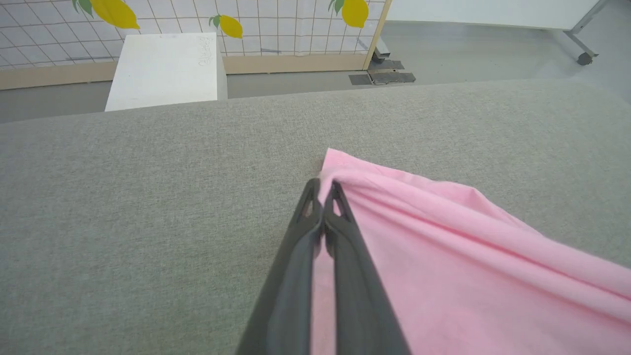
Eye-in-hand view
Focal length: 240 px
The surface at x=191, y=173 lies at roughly 8 in from the camera.
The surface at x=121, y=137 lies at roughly 8 in from the camera.
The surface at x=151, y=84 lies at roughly 20 in from the camera.
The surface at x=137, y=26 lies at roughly 22 in from the camera.
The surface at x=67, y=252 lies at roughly 6 in from the camera.
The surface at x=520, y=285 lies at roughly 7 in from the camera.
